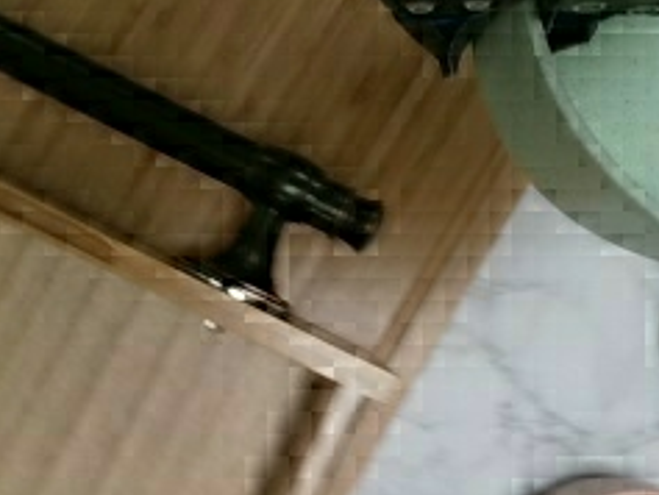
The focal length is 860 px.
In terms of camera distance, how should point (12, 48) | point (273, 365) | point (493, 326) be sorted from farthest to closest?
point (493, 326) → point (273, 365) → point (12, 48)

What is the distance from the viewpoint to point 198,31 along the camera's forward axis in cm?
41.9

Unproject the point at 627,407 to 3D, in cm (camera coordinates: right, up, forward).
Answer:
(15.1, -8.1, 44.3)

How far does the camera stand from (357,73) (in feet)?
1.38

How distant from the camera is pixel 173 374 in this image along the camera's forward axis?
15.98 inches

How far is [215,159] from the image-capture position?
13.96 inches

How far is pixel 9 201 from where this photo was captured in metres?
0.33

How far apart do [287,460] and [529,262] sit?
15.7cm

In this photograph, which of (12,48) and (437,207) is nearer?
(12,48)

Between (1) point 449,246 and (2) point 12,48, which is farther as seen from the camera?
(1) point 449,246

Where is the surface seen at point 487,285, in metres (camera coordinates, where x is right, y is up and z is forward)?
(0.081, -0.019, 0.440)

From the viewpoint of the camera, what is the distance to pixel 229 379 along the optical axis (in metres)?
0.41

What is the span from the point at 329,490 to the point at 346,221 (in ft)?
0.44

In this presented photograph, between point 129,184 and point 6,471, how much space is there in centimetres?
14.5

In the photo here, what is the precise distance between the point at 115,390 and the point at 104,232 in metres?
0.11

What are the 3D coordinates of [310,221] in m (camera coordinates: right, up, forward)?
(-0.008, 0.011, 0.355)

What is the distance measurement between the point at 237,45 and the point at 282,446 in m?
0.20

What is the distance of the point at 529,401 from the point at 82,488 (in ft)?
0.73

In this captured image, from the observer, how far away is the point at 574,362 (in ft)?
1.45

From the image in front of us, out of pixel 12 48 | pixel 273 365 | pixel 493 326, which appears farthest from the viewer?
pixel 493 326

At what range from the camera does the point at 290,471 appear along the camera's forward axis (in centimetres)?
32.9

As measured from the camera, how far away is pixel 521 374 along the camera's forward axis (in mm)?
441
